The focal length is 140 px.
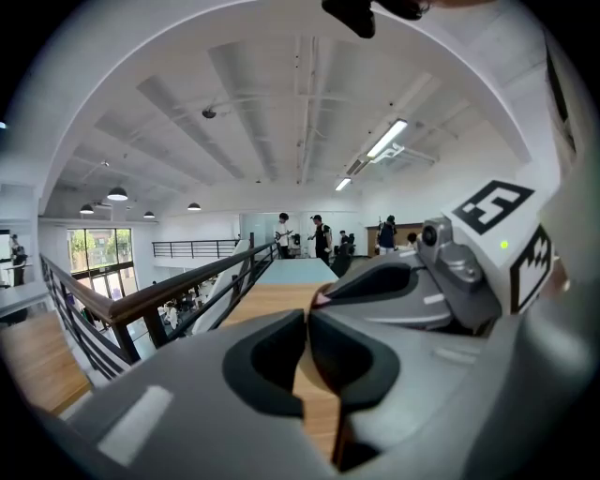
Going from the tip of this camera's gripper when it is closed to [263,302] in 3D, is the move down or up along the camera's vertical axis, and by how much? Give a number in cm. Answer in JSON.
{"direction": "down", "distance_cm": 38.1}

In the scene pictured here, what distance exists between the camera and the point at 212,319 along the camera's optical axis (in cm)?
257.9

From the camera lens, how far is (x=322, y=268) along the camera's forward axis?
180.7 cm

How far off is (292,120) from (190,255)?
729.1cm

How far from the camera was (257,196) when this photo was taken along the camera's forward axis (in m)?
5.954

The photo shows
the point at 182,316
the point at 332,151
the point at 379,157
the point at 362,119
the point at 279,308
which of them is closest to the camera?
the point at 279,308

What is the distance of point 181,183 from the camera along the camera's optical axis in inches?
191.04

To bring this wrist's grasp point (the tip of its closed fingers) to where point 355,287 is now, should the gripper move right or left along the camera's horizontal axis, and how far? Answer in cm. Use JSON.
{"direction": "right", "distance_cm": 4.1}

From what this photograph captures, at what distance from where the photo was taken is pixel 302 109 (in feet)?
7.146

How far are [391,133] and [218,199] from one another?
21.868 ft

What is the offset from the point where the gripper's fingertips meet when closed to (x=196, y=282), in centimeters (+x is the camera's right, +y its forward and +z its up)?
(-59.4, 53.4, -18.4)

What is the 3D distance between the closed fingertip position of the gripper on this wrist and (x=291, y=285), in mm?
1198

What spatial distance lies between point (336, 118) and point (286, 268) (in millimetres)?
3096

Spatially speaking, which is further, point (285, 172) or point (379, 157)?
point (285, 172)

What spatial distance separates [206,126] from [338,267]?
4218 mm

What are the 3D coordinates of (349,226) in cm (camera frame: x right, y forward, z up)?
(207.1, 631.2, 58.3)

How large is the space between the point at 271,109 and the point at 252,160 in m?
2.545

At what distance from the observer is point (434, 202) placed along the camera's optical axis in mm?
2651

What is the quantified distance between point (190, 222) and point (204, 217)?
84.7 cm

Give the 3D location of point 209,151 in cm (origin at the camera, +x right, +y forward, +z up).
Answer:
(-283.6, 337.6, 263.7)

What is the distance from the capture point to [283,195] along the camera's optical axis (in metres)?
6.050

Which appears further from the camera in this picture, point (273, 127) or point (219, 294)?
point (273, 127)

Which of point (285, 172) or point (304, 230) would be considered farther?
point (304, 230)

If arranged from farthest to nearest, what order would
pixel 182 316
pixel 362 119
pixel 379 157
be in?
pixel 182 316, pixel 379 157, pixel 362 119

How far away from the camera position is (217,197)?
5765mm

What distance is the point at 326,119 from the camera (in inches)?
96.44

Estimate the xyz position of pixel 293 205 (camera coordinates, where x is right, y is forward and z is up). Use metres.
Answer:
(-0.448, 6.118, 1.470)
